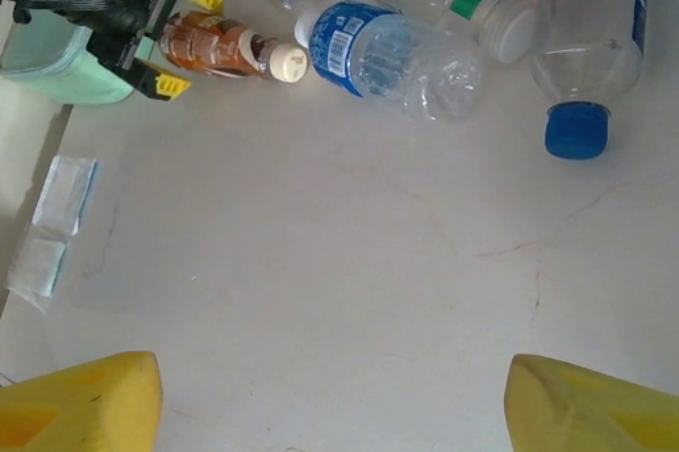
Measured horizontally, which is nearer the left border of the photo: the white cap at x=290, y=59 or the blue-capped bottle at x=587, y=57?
The white cap.
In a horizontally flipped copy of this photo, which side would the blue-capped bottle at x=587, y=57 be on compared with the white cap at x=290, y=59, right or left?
Left.
